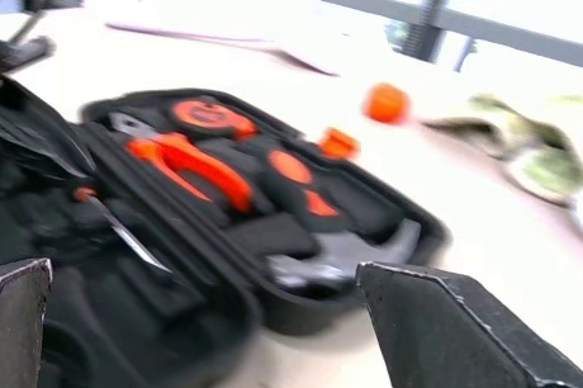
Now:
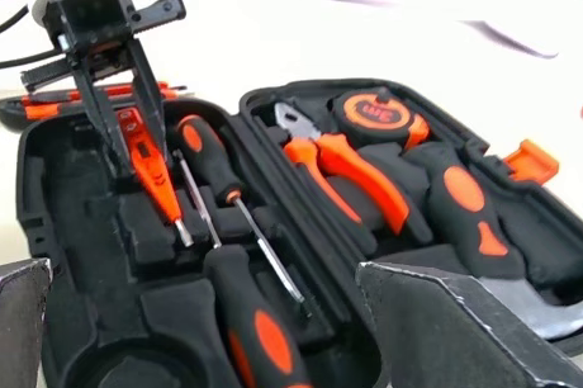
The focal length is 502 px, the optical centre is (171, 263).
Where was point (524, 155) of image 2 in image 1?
[331, 139]
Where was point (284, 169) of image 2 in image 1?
[133, 166]
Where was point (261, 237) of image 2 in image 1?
[120, 226]
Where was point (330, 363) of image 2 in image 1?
[206, 327]
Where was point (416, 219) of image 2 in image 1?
[257, 195]
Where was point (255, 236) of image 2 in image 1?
[112, 225]
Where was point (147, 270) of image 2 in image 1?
hidden
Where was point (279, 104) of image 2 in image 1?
[117, 113]
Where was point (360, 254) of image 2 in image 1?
[217, 228]
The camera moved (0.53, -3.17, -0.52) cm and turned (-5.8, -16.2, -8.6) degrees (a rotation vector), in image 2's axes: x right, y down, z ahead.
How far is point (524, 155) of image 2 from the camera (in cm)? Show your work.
In image 1: (331, 139)
Lens distortion: small
Corrected for the turn = (331, 139) rotated by (5.8, 16.2, 8.6) degrees = (542, 102)
Disparity in y = 102 - 155 = -53 px
Pixels from centre = 102 - 263 = -161 px
Depth = (focal length · move down - pixels from centre · move ahead) / disparity = (502 · (-3.17) - (-161) · (-0.52)) / (-53) = (-1591.34 - 83.72) / (-53) = -1675.06 / (-53) = 31.6 cm
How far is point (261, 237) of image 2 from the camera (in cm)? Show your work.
In image 1: (120, 226)
Lens distortion: small
Corrected for the turn = (120, 226) rotated by (5.8, 16.2, 8.6) degrees = (273, 177)
Disparity in y = 177 - 237 = -60 px
Pixels from centre = 177 - 263 = -86 px
Depth = (focal length · move down - pixels from centre · move ahead) / disparity = (502 · (-3.17) - (-86) · (-0.52)) / (-60) = (-1591.34 - 44.72) / (-60) = -1636.06 / (-60) = 27.3 cm
